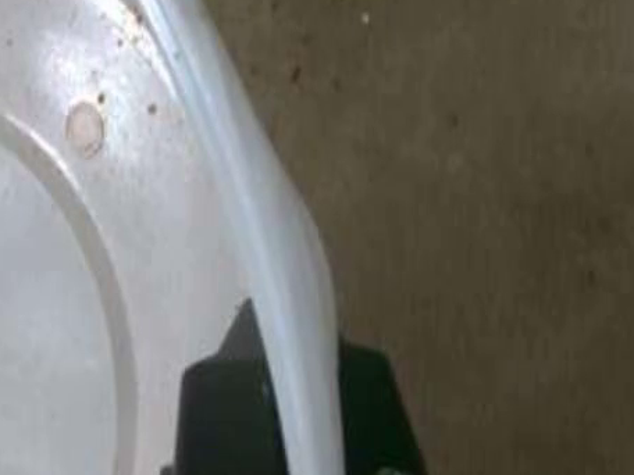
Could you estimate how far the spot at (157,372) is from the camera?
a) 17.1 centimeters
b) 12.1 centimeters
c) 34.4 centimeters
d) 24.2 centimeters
a) 17.1 centimeters
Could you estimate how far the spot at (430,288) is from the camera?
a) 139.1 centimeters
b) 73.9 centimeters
b) 73.9 centimeters
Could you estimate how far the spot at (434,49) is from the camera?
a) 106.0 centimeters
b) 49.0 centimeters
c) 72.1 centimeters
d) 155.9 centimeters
c) 72.1 centimeters
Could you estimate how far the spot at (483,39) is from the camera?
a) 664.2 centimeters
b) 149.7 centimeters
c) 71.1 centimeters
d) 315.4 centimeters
c) 71.1 centimeters
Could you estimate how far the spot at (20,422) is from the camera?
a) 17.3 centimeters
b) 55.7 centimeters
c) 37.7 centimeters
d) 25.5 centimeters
a) 17.3 centimeters
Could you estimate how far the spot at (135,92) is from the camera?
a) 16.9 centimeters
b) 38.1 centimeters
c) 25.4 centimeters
a) 16.9 centimeters
